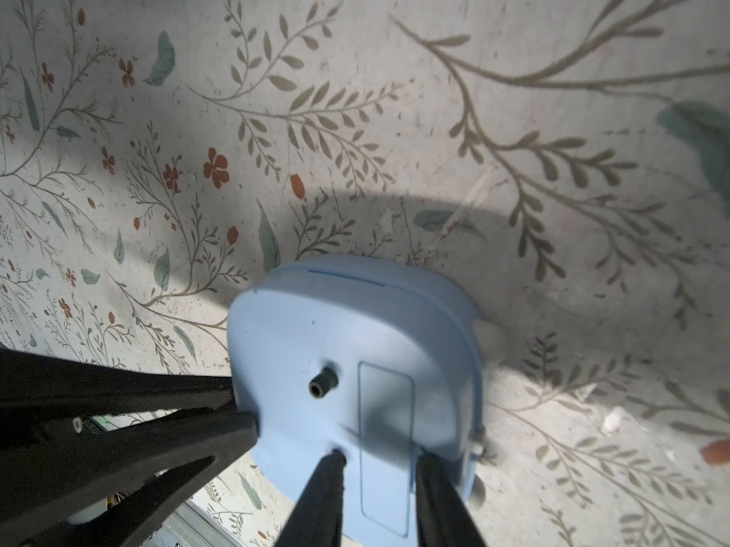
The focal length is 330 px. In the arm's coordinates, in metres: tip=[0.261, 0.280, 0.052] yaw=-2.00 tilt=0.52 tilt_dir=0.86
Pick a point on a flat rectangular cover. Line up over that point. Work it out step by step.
Flat rectangular cover: at (386, 429)
Going straight down, the gripper lands at: (391, 458)
Offset right in the image ≈ -0.001 m
Offset up in the image ≈ 0.010 m
Image right, in the arm's axes = (cos(yaw), sin(yaw)) = (cos(-2.00), sin(-2.00)) = (-0.416, -0.909)
Image up, in the arm's axes = (-sin(yaw), cos(yaw)) = (0.909, -0.416)
Move = offset right × image right + offset up × image up = -0.001 × (-0.416, -0.909) + 0.010 × (0.909, -0.416) = (0.010, -0.003) m
Goal = tip + move = (0.261, 0.280) + (0.010, -0.003) = (0.271, 0.277) m
Distance to move = √(0.010² + (-0.003)²) = 0.010 m
Lined up before the move (within 0.02 m)? 0.010 < 0.02, so yes
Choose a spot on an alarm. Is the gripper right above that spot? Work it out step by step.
Alarm: at (357, 344)
Going straight down, the gripper lands at: (391, 458)
Offset right in the image ≈ -0.010 m
Offset up in the image ≈ 0.035 m
Image right, in the arm's axes = (cos(yaw), sin(yaw)) = (cos(-2.00), sin(-2.00)) = (-0.416, -0.909)
Image up, in the arm's axes = (-sin(yaw), cos(yaw)) = (0.909, -0.416)
Move = offset right × image right + offset up × image up = -0.010 × (-0.416, -0.909) + 0.035 × (0.909, -0.416) = (0.036, -0.005) m
Goal = tip + move = (0.261, 0.280) + (0.036, -0.005) = (0.297, 0.275) m
Distance to move = √(0.036² + (-0.005)²) = 0.036 m
Lined up (within 0.02 m)? 0.036 ≥ 0.02, so no
